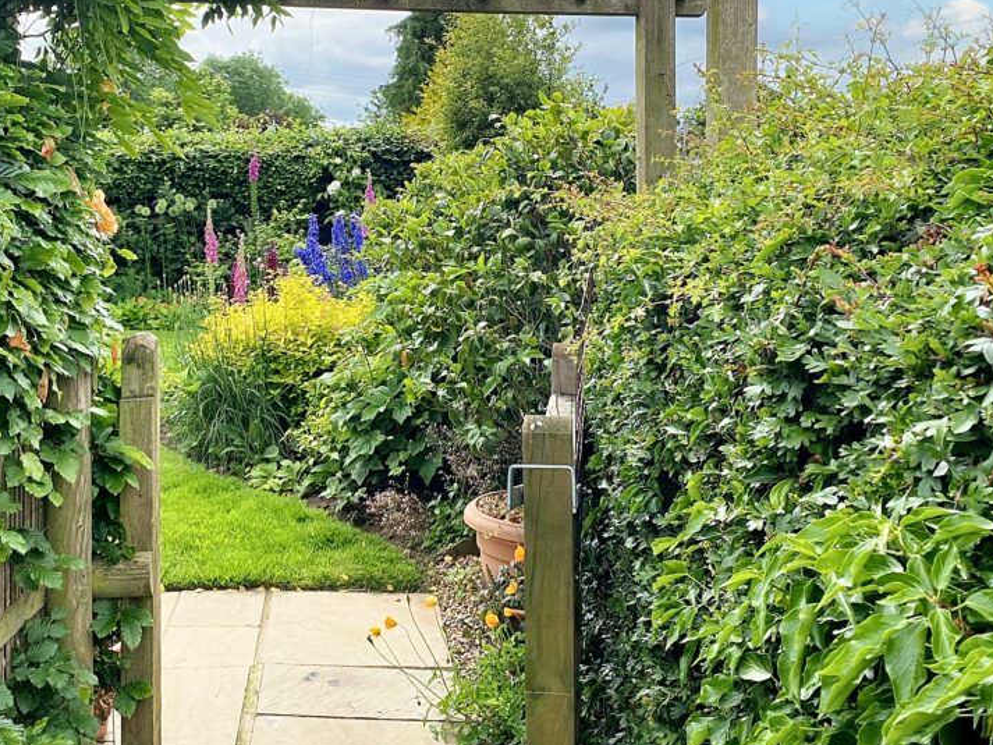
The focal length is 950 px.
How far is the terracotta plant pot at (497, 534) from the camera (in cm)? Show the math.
Edge pixels: (493, 491), (493, 578)
Actual size ≈ 32.7 cm
Size in pixels = 578 - 491 = 87 px
Depth = focal length × actual size / size in pixels = 950 × 32.7 / 87 = 357.1 cm
